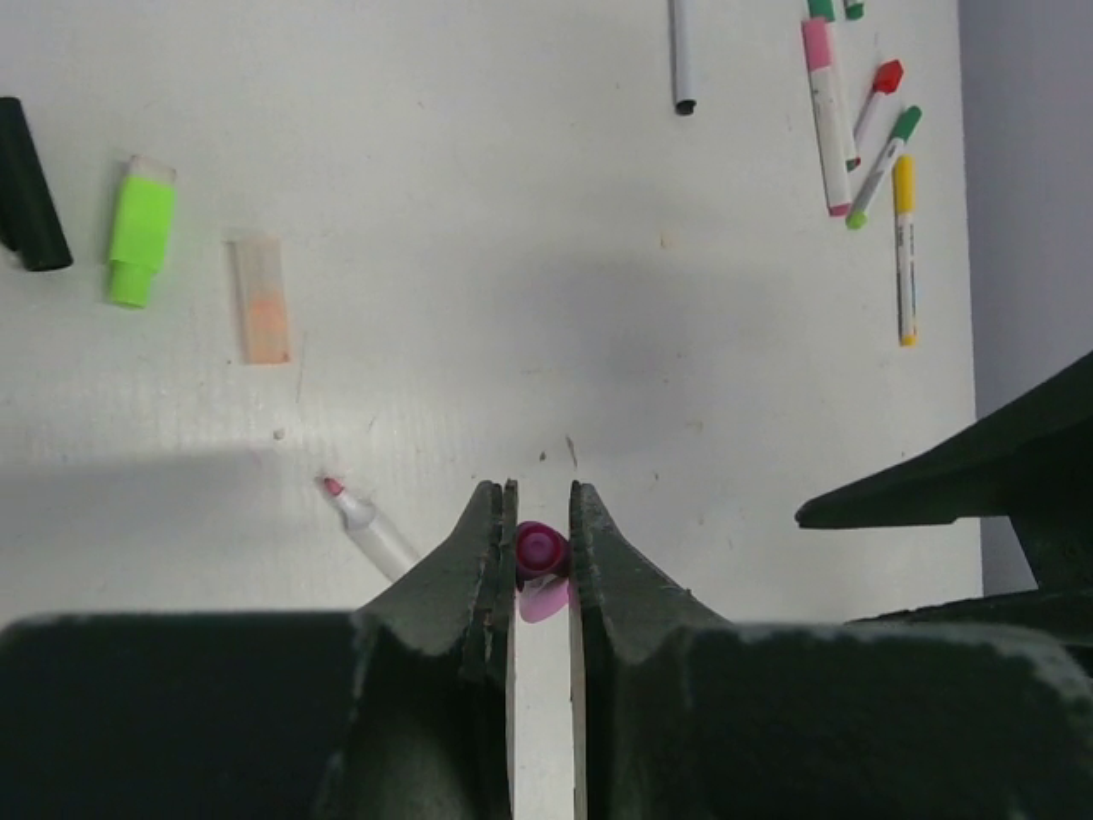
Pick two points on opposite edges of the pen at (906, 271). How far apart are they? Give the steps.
Physical size ≈ 14.0 cm
Opposite edges: (903, 156), (909, 345)
Size in the image = √((909 − 903)² + (345 − 156)²) = 189 px
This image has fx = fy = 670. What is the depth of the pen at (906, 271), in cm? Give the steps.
Distance = focal length × physical size / size in the image = 670 × 14.0 / 189 = 49.6 cm
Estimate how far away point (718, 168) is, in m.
0.36
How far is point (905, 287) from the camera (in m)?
0.50
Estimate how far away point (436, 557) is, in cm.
9.8
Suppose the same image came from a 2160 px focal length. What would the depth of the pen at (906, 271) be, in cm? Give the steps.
Distance = focal length × physical size / size in the image = 2160 × 14.0 / 189 = 160.0 cm
